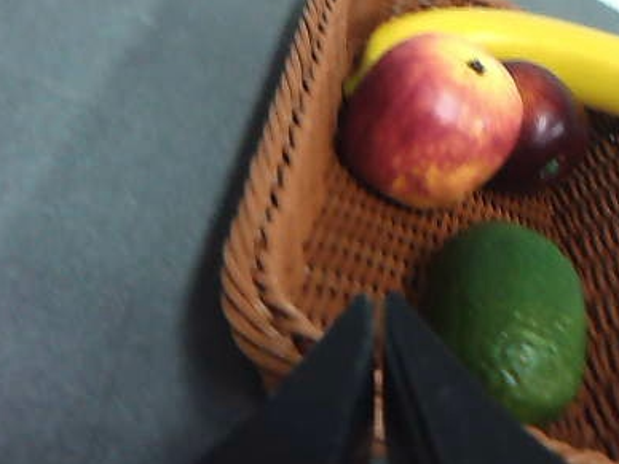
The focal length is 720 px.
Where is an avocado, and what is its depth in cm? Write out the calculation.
Position in the image: (508, 319)
Edge pixels: (452, 239), (580, 385)
Size in pixels = √((580 − 452)² + (385 − 239)²) = 194 px
Physical size ≈ 6.6 cm
Depth = focal length × physical size / size in pixels = 720 × 6.6 / 194 = 24.5 cm
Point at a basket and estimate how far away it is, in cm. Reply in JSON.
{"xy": [275, 238], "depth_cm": 19.2}
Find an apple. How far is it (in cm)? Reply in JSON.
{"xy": [431, 120], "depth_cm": 28.1}
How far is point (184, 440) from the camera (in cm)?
20.8
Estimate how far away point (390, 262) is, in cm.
29.4
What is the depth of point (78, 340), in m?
0.215
